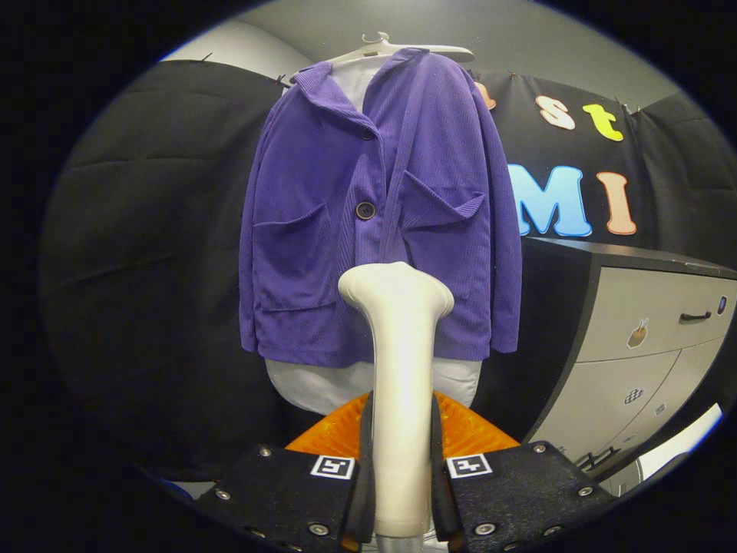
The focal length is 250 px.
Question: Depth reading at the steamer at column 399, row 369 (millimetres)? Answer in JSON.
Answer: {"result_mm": 123}

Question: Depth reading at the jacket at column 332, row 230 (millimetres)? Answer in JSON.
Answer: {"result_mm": 295}

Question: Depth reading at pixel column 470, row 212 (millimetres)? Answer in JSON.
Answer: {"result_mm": 234}

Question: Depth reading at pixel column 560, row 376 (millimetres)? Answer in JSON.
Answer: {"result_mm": 234}

